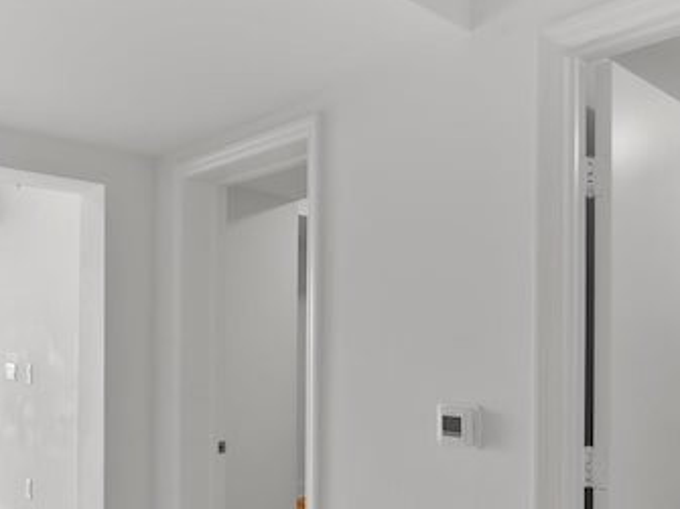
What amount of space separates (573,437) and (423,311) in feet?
1.86

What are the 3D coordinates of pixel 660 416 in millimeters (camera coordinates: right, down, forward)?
(930, 472, 1866)

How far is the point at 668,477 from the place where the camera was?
1874 millimetres

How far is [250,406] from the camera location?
385 cm

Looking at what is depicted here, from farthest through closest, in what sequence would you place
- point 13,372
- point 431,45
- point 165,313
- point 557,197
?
point 13,372
point 165,313
point 431,45
point 557,197

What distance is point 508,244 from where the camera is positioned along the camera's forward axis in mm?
1790

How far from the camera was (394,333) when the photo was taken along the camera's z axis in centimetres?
208

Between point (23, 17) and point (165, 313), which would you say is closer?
point (23, 17)

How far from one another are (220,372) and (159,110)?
1.24m

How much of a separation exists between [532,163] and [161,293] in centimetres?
207

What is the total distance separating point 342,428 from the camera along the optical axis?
7.33ft

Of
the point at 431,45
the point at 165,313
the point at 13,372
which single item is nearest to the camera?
the point at 431,45

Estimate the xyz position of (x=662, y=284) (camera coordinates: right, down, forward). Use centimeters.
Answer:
(94, 9, 192)

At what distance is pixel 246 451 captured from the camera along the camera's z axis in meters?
3.80

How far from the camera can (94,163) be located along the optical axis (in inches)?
125

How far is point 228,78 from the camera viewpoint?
232cm

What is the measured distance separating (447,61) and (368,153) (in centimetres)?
39

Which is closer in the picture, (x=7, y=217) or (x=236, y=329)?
(x=236, y=329)

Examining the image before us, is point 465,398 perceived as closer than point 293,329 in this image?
Yes

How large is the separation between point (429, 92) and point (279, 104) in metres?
0.73

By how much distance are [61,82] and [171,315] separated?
118 cm

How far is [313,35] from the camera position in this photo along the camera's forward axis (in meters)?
1.99

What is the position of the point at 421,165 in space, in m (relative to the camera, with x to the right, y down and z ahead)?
(0.25, -0.26, 2.05)
